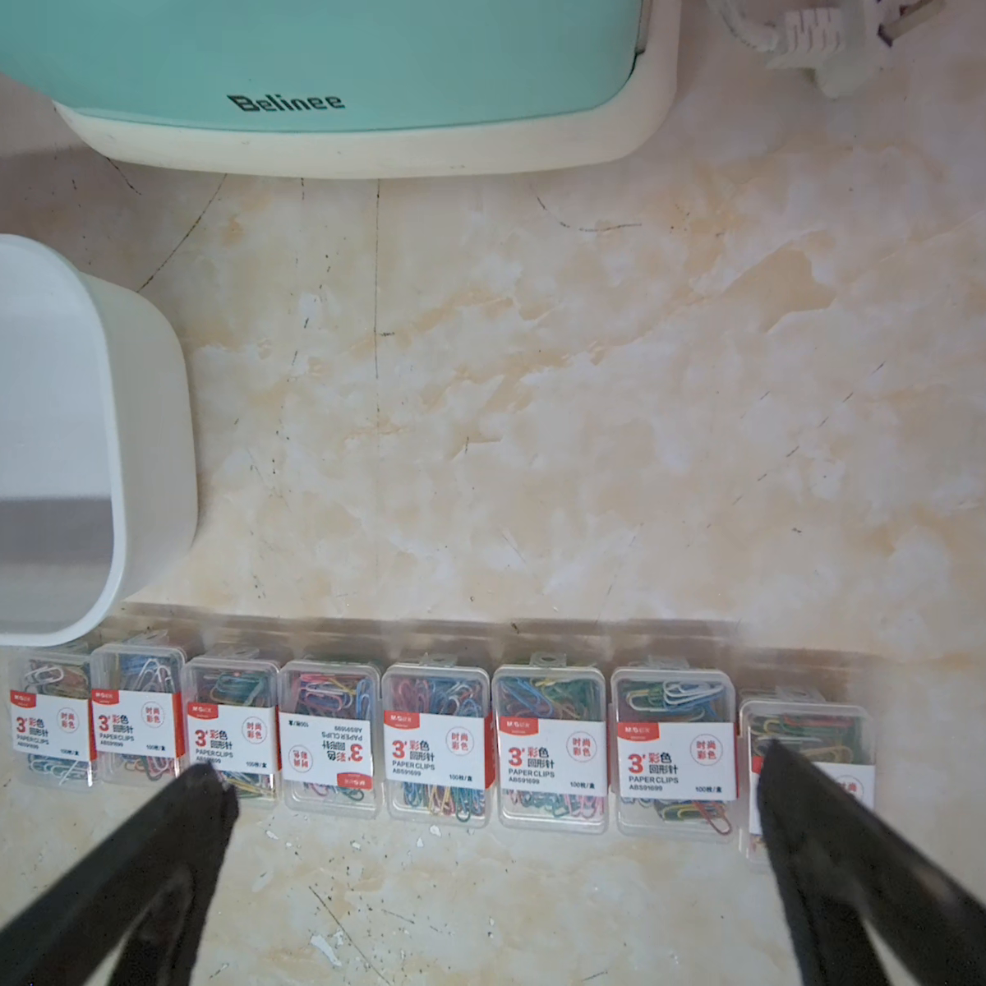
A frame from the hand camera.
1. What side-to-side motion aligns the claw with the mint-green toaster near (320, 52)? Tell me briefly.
5.8 centimetres to the left.
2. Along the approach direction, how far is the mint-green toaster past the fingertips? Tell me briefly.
Roughly 15.5 centimetres.
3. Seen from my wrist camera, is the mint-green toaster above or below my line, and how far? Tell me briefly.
Roughly 12.3 centimetres up.
